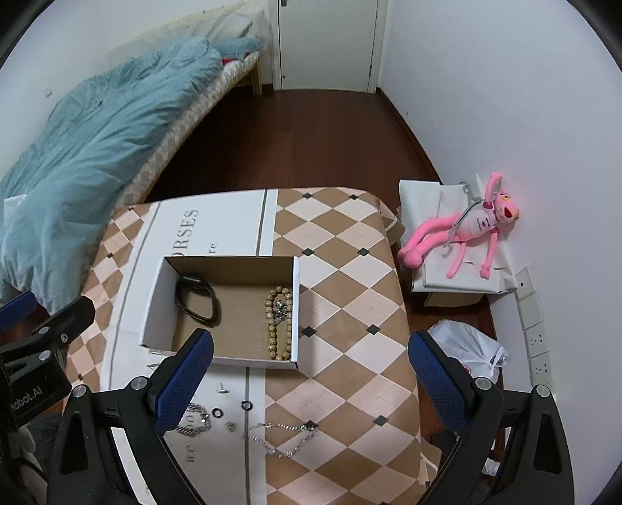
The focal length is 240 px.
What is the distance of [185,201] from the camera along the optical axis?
42.3cm

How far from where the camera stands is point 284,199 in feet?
1.379

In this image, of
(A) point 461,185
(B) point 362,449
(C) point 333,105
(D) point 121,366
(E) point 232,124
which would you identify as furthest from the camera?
(C) point 333,105

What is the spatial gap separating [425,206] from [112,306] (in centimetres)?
87.6

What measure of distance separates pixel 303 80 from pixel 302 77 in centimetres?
3.3

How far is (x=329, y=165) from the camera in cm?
118.3

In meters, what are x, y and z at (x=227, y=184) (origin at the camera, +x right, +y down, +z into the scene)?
(-0.403, -0.332, 1.103)

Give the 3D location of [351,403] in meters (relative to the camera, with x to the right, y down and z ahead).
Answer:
(0.048, 0.175, 0.243)

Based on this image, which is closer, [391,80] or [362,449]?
[362,449]

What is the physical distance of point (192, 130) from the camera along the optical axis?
77.2cm

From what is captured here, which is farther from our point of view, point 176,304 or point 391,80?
point 391,80

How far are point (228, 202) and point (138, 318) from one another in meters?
0.254

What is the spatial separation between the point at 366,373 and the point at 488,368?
474 mm

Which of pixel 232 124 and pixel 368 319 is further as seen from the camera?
pixel 232 124

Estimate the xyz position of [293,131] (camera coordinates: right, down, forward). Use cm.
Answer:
(-10.9, -75.2, 138.2)

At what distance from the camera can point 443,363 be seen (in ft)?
0.246

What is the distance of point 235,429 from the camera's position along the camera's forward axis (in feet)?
0.727

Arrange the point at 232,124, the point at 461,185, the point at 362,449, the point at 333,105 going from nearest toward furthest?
the point at 362,449 < the point at 461,185 < the point at 232,124 < the point at 333,105

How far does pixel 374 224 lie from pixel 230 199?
0.841ft

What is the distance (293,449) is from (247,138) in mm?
1499

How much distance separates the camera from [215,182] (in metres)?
1.112

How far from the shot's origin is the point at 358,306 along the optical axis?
0.313 metres

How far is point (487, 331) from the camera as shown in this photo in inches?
25.46
